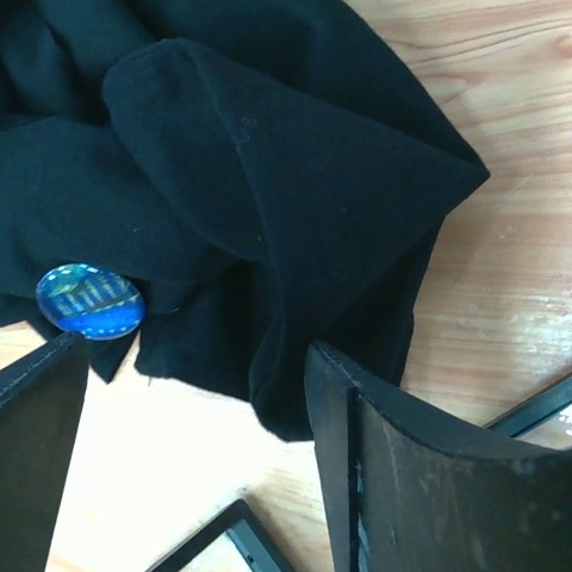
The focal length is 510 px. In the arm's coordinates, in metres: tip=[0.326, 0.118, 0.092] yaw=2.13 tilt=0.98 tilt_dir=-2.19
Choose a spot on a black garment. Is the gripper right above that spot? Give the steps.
Black garment: pixel (203, 145)
Going straight down, the gripper lands at: (292, 325)
Offset right in the picture ≈ -0.001 m
Offset up in the picture ≈ 0.060 m
Picture right, in the arm's axes = (cos(yaw), sin(yaw)) = (cos(2.13), sin(2.13)) = (-0.531, 0.848)
Picture up, in the arm's axes = (-sin(yaw), cos(yaw)) = (-0.848, -0.531)
Move = offset right * picture right + offset up * picture up = -0.001 * (-0.531, 0.848) + 0.060 * (-0.848, -0.531) = (-0.050, -0.033) m
Target = tip + move = (0.326, 0.118) + (-0.050, -0.033) = (0.276, 0.085) m
Length of the move = sqrt((-0.050)^2 + (-0.033)^2) = 0.060 m
Lined up (within 0.02 m)? 0.060 >= 0.02, so no
